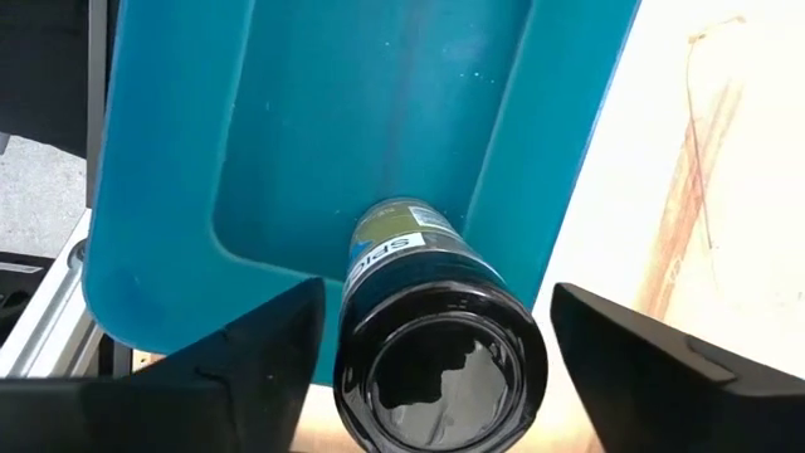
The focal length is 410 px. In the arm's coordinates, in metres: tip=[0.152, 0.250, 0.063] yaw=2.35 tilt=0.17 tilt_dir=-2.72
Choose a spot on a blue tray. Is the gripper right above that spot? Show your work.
Blue tray: at (303, 108)
Going straight down, the gripper lands at: (442, 297)
Offset right in the image ≈ -0.048 m
Offset up in the image ≈ 0.054 m
Image right, in the arm's axes = (cos(yaw), sin(yaw)) = (cos(2.35), sin(2.35)) = (-0.703, 0.711)
Image up, in the arm's axes = (-sin(yaw), cos(yaw)) = (-0.711, -0.703)
Move = offset right * image right + offset up * image up = -0.048 * (-0.703, 0.711) + 0.054 * (-0.711, -0.703) = (-0.005, -0.072) m
Goal = tip + move = (0.152, 0.250) + (-0.005, -0.072) = (0.147, 0.178) m
Length of the move = sqrt((-0.005)^2 + (-0.072)^2) = 0.072 m
Lined up (within 0.02 m)? 0.072 >= 0.02, so no
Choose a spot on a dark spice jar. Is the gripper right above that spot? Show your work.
Dark spice jar: at (440, 379)
Going straight down, the gripper lands at: (442, 297)
Offset right in the image ≈ -0.005 m
Offset up in the image ≈ -0.006 m
Image right, in the arm's axes = (cos(yaw), sin(yaw)) = (cos(2.35), sin(2.35)) = (-0.703, 0.711)
Image up, in the arm's axes = (-sin(yaw), cos(yaw)) = (-0.711, -0.703)
Move = offset right * image right + offset up * image up = -0.005 * (-0.703, 0.711) + (-0.006) * (-0.711, -0.703) = (0.008, 0.001) m
Goal = tip + move = (0.152, 0.250) + (0.008, 0.001) = (0.160, 0.251) m
Length of the move = sqrt(0.008^2 + 0.001^2) = 0.008 m
Lined up (within 0.02 m)? 0.008 < 0.02, so yes
